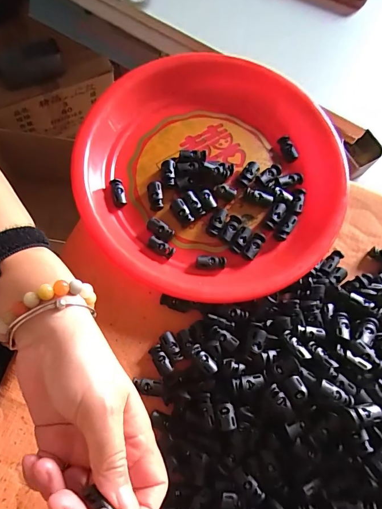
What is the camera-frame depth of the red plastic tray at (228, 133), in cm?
35.0
